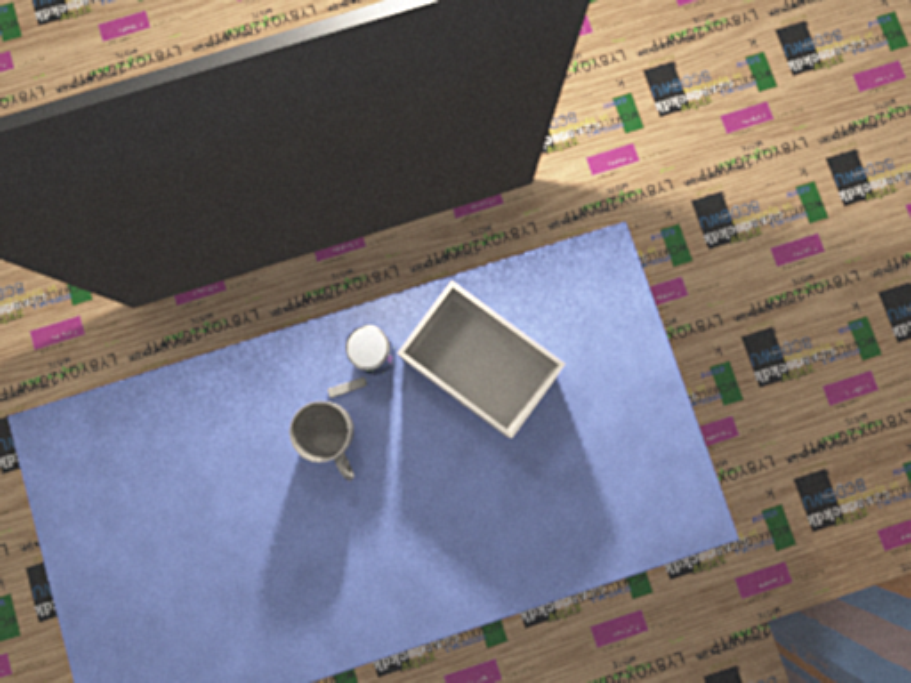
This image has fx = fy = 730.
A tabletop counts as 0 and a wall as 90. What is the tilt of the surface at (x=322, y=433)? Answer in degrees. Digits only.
1
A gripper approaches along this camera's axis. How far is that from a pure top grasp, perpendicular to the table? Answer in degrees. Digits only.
7
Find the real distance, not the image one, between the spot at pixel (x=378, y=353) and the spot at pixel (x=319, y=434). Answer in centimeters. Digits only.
20.0
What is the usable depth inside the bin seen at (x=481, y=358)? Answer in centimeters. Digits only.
11.8
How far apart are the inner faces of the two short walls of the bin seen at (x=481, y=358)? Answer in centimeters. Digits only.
19.7
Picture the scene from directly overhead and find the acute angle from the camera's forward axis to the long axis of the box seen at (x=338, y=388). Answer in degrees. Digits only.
71
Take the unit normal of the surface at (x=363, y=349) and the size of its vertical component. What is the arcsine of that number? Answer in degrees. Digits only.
90
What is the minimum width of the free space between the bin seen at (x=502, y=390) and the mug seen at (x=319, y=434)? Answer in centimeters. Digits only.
11.8
